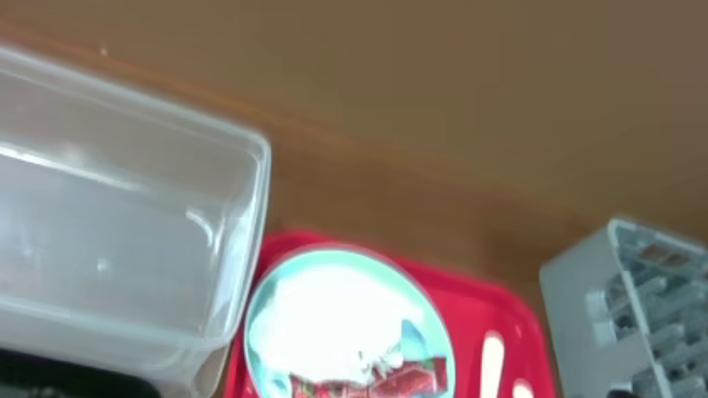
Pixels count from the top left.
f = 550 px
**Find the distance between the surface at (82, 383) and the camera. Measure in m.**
0.342 m

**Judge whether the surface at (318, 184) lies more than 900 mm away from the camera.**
no

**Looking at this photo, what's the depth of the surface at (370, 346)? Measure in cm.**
43.9 cm

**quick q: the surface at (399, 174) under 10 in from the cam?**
no

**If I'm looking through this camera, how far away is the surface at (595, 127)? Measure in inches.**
24.7 in

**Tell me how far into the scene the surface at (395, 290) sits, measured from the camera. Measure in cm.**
49.6 cm

